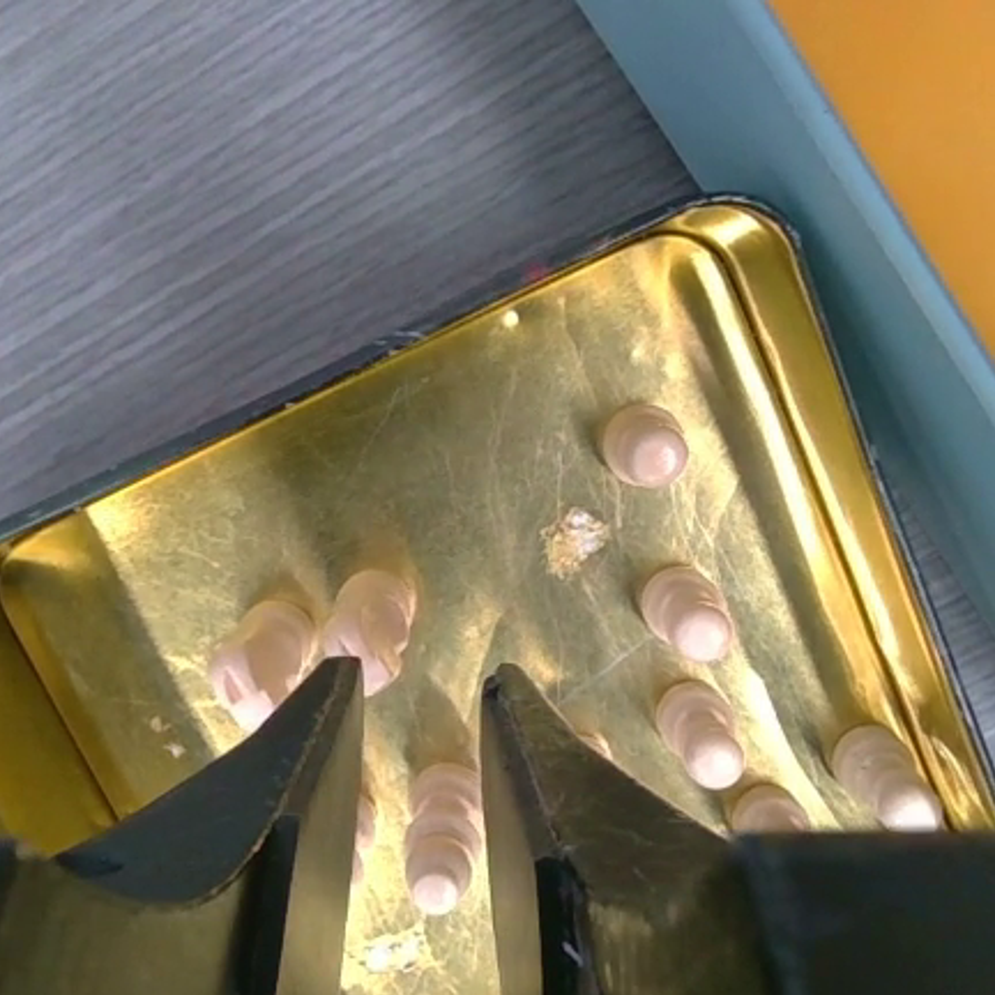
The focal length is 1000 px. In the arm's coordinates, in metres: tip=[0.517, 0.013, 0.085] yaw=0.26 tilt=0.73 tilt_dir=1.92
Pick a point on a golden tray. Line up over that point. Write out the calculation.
Golden tray: pixel (415, 471)
Spot straight below the gripper: (443, 605)
Offset right in the picture ≈ -0.006 m
Offset up in the picture ≈ 0.028 m
Picture right, in the arm's axes = (cos(yaw), sin(yaw)) = (cos(0.26), sin(0.26)) = (0.966, 0.257)
Picture up, in the arm's axes = (-sin(yaw), cos(yaw)) = (-0.257, 0.966)
Move = offset right × picture right + offset up × picture up = -0.006 × (0.966, 0.257) + 0.028 × (-0.257, 0.966) = (-0.013, 0.026) m
New position = tip + move = (0.517, 0.013) + (-0.013, 0.026) = (0.504, 0.039) m
Distance to move = √((-0.013)² + 0.026²) = 0.029 m
Lined up before the move (within 0.02 m)? 0.029 ≥ 0.02, so no
